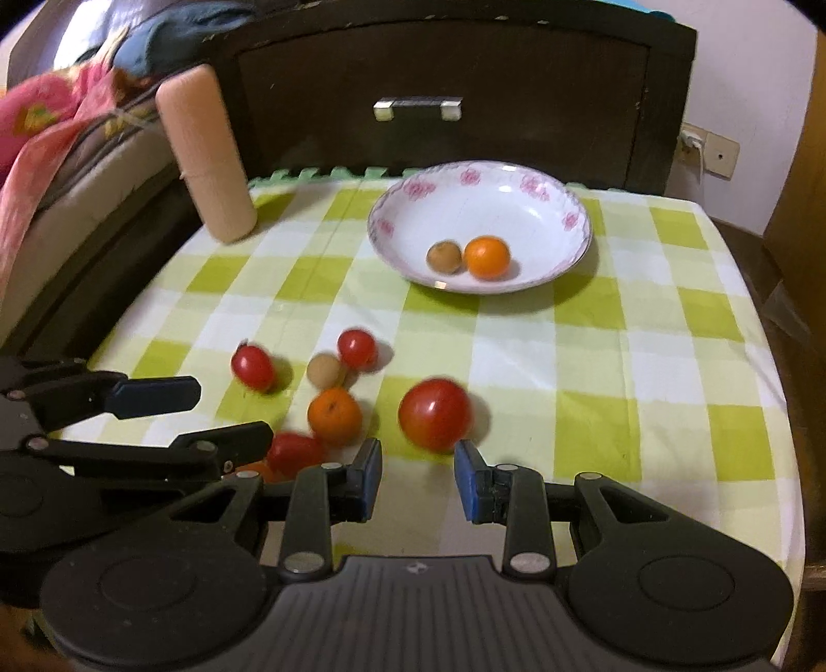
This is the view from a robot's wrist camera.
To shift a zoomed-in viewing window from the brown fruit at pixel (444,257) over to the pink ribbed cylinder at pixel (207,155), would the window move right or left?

Left

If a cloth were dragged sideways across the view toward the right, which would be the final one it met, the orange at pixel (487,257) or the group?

The orange

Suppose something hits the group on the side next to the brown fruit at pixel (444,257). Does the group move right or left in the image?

Left

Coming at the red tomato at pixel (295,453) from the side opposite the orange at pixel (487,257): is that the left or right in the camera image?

Left

